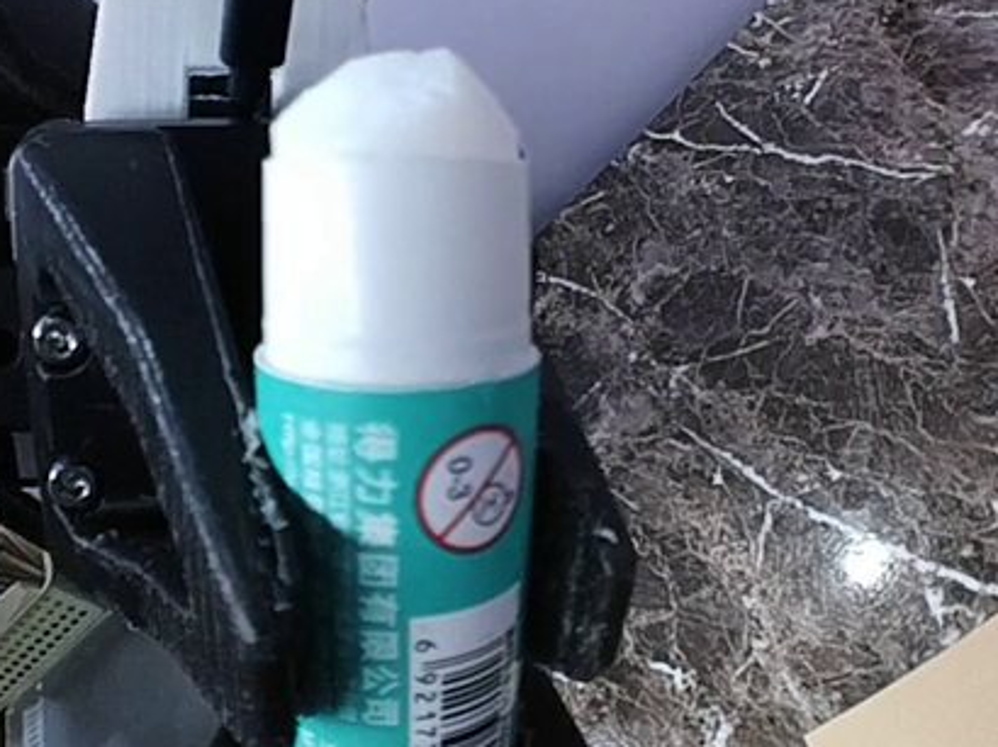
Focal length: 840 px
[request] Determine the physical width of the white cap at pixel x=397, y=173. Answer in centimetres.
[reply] roughly 2.0 cm
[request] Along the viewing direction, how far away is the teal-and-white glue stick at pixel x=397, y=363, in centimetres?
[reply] roughly 5.8 cm
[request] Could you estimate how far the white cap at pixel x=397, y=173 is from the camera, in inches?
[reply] roughly 2.2 in
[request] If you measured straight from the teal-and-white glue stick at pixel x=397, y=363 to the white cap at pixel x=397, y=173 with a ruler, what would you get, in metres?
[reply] roughly 0.013 m
